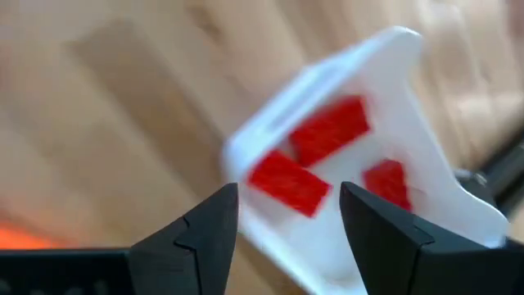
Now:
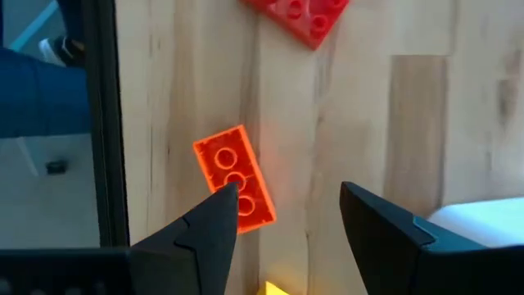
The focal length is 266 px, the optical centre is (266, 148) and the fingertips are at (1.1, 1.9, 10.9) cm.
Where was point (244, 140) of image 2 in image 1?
out of view
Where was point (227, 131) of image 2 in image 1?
out of view
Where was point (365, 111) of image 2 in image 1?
[87, 116]
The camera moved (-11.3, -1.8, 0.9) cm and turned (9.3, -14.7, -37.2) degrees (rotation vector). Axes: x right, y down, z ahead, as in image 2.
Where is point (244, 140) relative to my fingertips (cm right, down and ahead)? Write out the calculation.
Same point in image 1: out of view, so can't triangulate
Depth ≈ 15.8 cm
Right of the camera = (x - centre x) * depth / focal length = (244 - 266) * 15.8 / 266 = -1.3 cm
Down from the camera = (y - centre y) * depth / focal length = (140 - 148) * 15.8 / 266 = -0.5 cm
Offset = (right, down, depth) - fingertips = (-1.3, -0.5, 15.8) - (1.1, 1.9, 10.9) = (-2.4, -2.4, 4.9) cm
Between the fingers? no
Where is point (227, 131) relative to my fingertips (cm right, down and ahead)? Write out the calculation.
Same point in image 1: out of view, so can't triangulate
Depth ≈ 15.9 cm
Right of the camera = (x - centre x) * depth / focal length = (227 - 266) * 15.9 / 266 = -2.3 cm
Down from the camera = (y - centre y) * depth / focal length = (131 - 148) * 15.9 / 266 = -1.0 cm
Offset = (right, down, depth) - fingertips = (-2.3, -1.0, 15.9) - (1.1, 1.9, 10.9) = (-3.4, -2.9, 5.0) cm
Between the fingers? no
